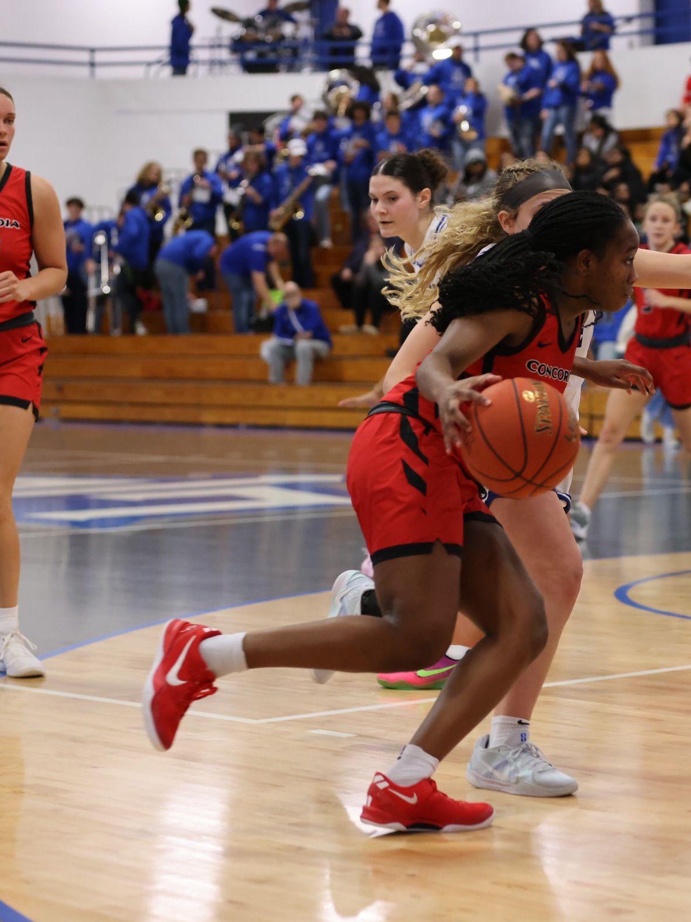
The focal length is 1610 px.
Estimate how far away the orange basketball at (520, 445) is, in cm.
355.5
